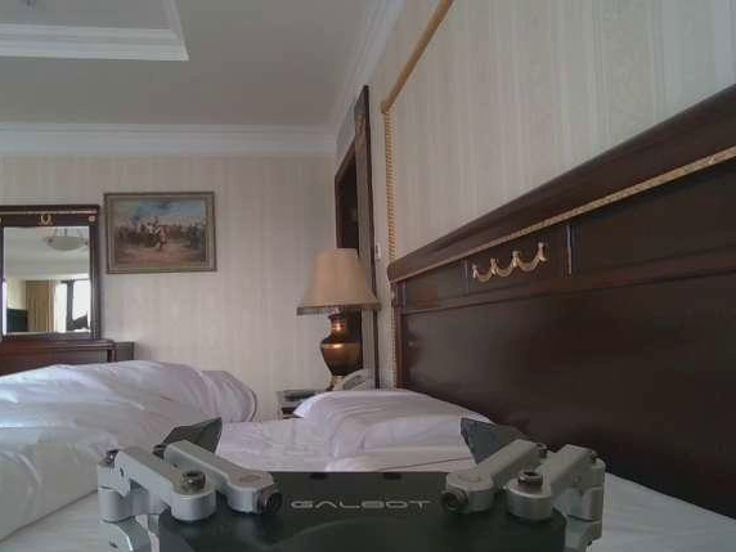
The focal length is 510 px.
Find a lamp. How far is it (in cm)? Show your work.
Pixel: (340, 288)
Endpoints: (316, 257), (359, 356)
Apparent span = sqrt((359 - 316)^2 + (356 - 257)^2) = 108 px
Actual span: about 55.1 cm
Depth = focal length * actual span / apparent span = 510 * 55.1 / 108 = 260.2 cm
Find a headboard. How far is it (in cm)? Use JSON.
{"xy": [571, 315], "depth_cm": 97.1}
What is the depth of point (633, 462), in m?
0.825
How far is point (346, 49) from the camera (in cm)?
284.9
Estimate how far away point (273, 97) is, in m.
3.375
